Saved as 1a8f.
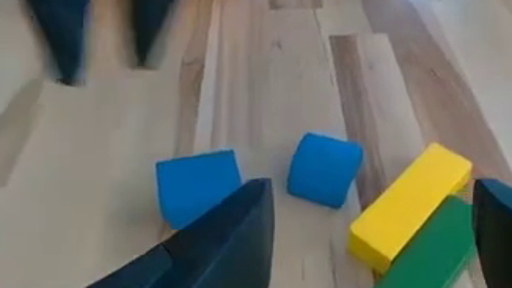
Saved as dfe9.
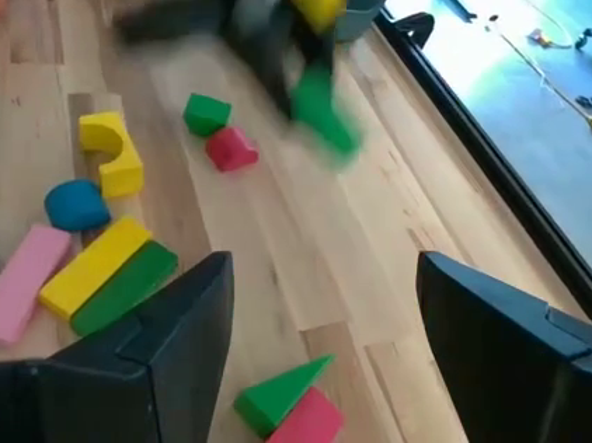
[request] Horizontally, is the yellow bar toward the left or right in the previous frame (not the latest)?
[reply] right
